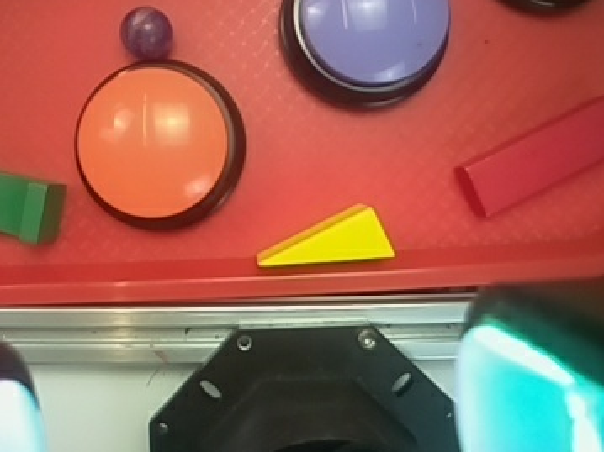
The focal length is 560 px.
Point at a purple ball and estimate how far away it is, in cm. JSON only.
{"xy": [143, 27], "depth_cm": 26.7}
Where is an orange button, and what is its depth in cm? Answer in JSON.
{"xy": [158, 143], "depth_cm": 25.7}
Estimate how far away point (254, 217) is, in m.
0.287
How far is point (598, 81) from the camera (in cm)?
29.8
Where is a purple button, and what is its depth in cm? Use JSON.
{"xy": [370, 17], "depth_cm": 26.0}
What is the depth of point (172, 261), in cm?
28.5
